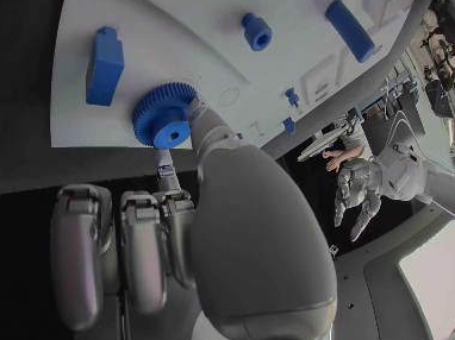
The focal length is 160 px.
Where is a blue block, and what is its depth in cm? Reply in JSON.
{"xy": [104, 65], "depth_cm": 5.2}
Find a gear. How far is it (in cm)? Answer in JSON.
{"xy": [162, 113], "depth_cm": 11.7}
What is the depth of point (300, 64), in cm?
14.0
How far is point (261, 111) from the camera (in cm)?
21.3
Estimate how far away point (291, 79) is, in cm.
16.2
